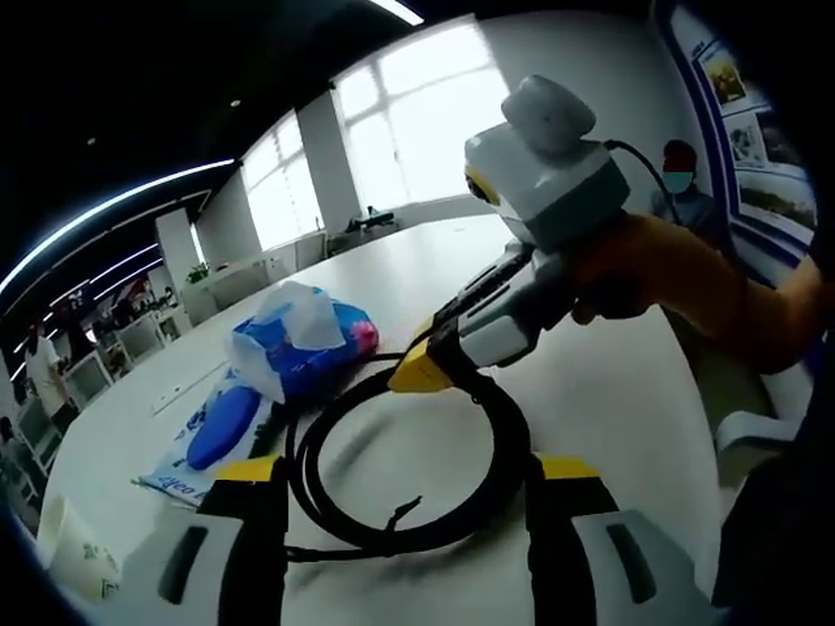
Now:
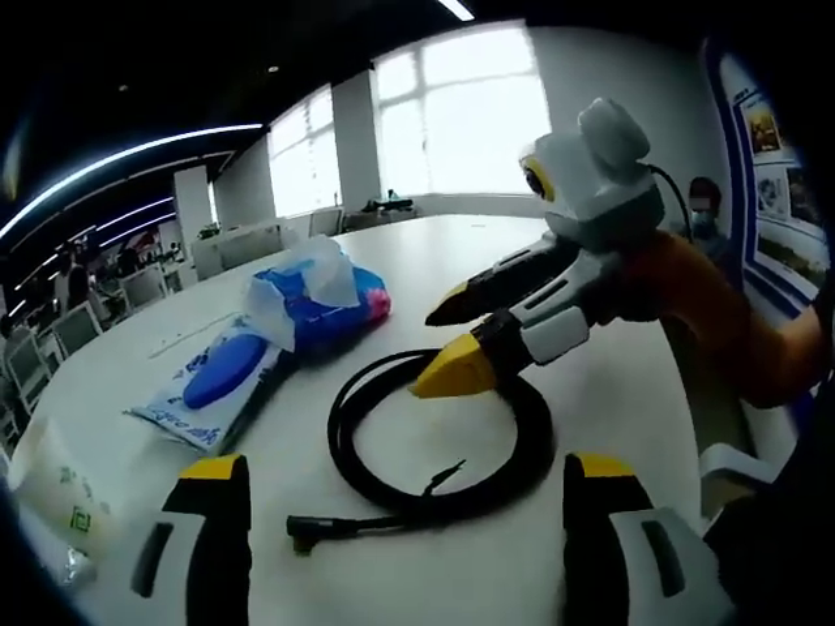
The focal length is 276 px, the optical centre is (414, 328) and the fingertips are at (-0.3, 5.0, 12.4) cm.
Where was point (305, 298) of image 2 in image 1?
[288, 345]
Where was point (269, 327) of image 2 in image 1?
[257, 380]
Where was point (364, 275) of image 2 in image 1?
[346, 310]
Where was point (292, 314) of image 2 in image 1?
[276, 366]
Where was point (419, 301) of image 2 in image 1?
[411, 322]
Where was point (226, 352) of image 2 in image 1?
[222, 408]
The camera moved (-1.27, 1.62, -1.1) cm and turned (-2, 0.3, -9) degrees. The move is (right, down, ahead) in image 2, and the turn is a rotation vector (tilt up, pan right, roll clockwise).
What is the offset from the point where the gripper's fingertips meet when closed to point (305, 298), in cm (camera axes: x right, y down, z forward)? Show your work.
In image 1: (288, 345)
Lens distortion: too large to triangulate
Depth by eye ≈ 22.4 cm
Right of the camera ≈ -9.4 cm
Down from the camera ≈ -2.6 cm
Offset = (right, down, depth) − fingertips = (-9.4, -2.6, 22.4) − (-0.3, 5.0, 12.4) = (-9.1, -7.6, 10.0) cm
Would the fingertips close on that exact spot? no
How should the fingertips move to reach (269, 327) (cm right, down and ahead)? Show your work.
In image 1: (257, 380)
Lens distortion: too large to triangulate
Depth by eye ≈ 21.7 cm
Right of the camera ≈ -12.6 cm
Down from the camera ≈ 0.0 cm
Offset = (right, down, depth) − fingertips = (-12.6, 0.0, 21.7) − (-0.3, 5.0, 12.4) = (-12.3, -5.0, 9.3) cm
Would the fingertips close on that exact spot? no
